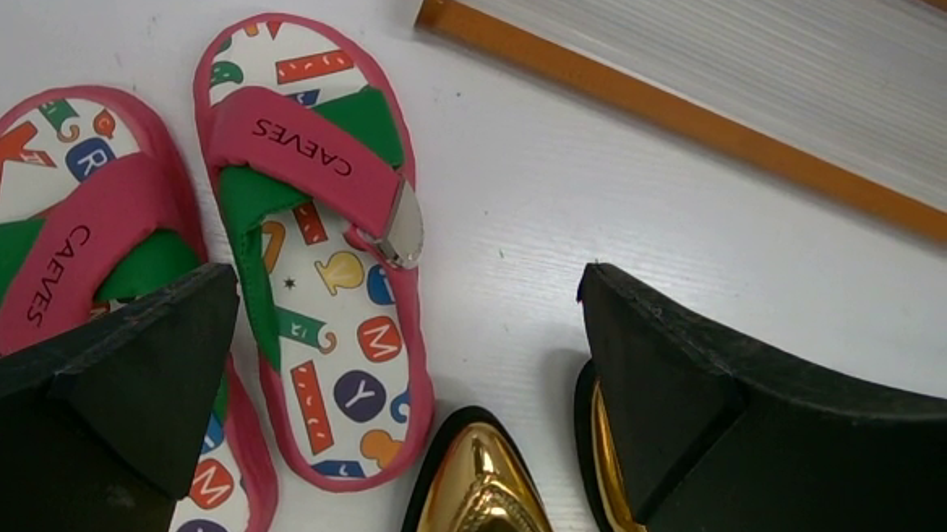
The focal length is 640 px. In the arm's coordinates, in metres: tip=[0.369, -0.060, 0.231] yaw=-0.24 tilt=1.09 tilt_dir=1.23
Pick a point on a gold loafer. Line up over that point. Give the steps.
Gold loafer: at (477, 527)
Going straight down, the gripper lands at: (357, 302)
Error right in the picture ≈ 0.060 m
Error up in the picture ≈ -0.110 m
Picture right, in the arm's axes = (cos(yaw), sin(yaw)) = (cos(-0.24), sin(-0.24)) = (0.971, -0.238)
Picture up, in the arm's axes = (-sin(yaw), cos(yaw)) = (0.238, 0.971)
Move = error right × picture right + error up × picture up = 0.060 × (0.971, -0.238) + (-0.110) × (0.238, 0.971) = (0.032, -0.121) m
Target = tip + move = (0.369, -0.060) + (0.032, -0.121) = (0.401, -0.181) m
Distance to move = √(0.032² + (-0.121)²) = 0.125 m
Lined up before moving (within 0.02 m)? 0.125 ≥ 0.02, so no
